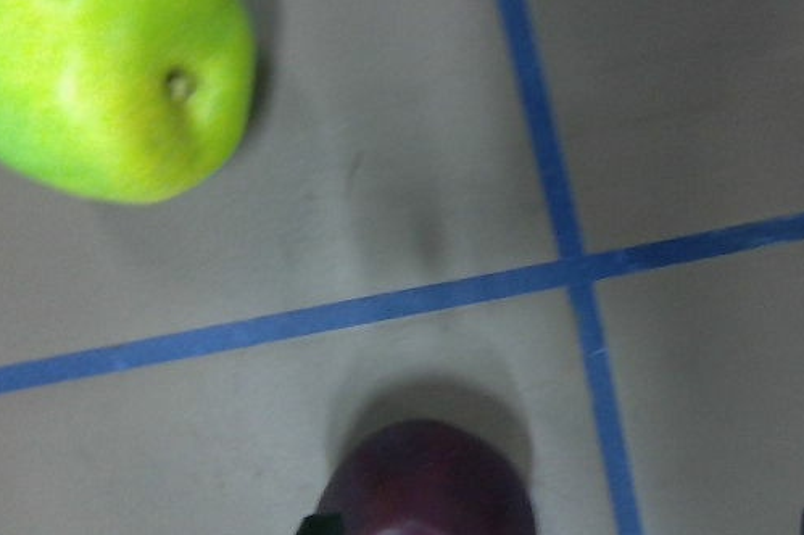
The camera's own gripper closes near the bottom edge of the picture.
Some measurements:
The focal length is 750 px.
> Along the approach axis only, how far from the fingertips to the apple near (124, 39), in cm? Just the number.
3.9
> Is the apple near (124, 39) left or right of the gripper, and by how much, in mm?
110 left
